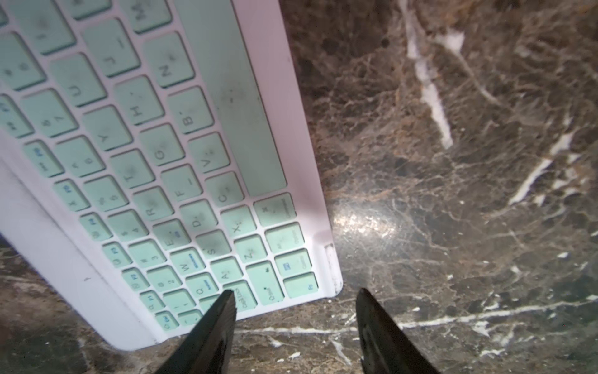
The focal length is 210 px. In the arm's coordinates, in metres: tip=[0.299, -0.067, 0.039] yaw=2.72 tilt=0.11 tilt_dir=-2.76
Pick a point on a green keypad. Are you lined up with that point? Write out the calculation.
Green keypad: at (260, 271)
Going straight down, the gripper lands at: (291, 258)
Error right in the image ≈ -0.017 m
Error up in the image ≈ -0.008 m
Image right, in the arm's axes = (cos(yaw), sin(yaw)) = (cos(2.72), sin(2.72)) = (-0.912, 0.409)
Image up, in the arm's axes = (-sin(yaw), cos(yaw)) = (-0.409, -0.912)
Move = error right · image right + error up · image up = -0.017 · (-0.912, 0.409) + (-0.008) · (-0.409, -0.912) = (0.019, 0.000) m
New position = tip + move = (0.299, -0.067) + (0.019, 0.000) = (0.318, -0.067) m
Distance to move = √(0.019² + 0.000²) = 0.019 m
Lined up (within 0.02 m)? 0.019 < 0.02, so yes
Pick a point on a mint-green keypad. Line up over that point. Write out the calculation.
Mint-green keypad: at (187, 104)
Going straight down, the gripper lands at: (291, 258)
Error right in the image ≈ -0.041 m
Error up in the image ≈ 0.078 m
Image right, in the arm's axes = (cos(yaw), sin(yaw)) = (cos(2.72), sin(2.72)) = (-0.912, 0.409)
Image up, in the arm's axes = (-sin(yaw), cos(yaw)) = (-0.409, -0.912)
Move = error right · image right + error up · image up = -0.041 · (-0.912, 0.409) + 0.078 · (-0.409, -0.912) = (0.005, -0.088) m
New position = tip + move = (0.299, -0.067) + (0.005, -0.088) = (0.304, -0.155) m
Distance to move = √(0.005² + (-0.088)²) = 0.088 m
Lined up before moving (within 0.02 m)? 0.088 ≥ 0.02, so no
